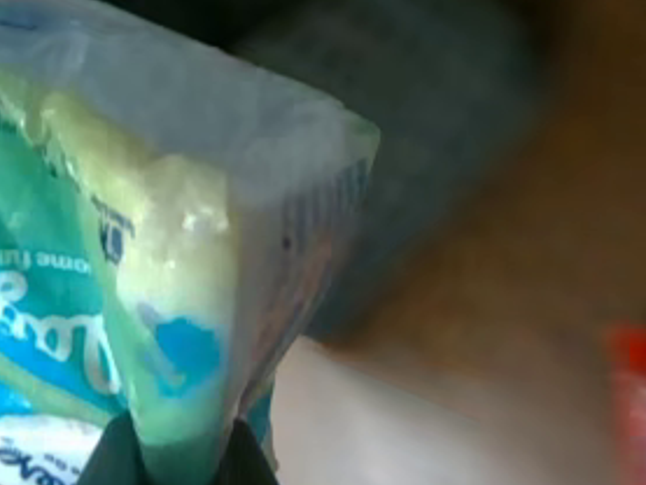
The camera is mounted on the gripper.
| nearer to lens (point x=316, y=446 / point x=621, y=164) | point x=621, y=164 |
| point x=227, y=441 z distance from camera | 82 mm |
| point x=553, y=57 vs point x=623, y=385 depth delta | 156 mm |
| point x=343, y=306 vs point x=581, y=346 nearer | point x=581, y=346 |
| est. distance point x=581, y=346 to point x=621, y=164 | 126 mm |
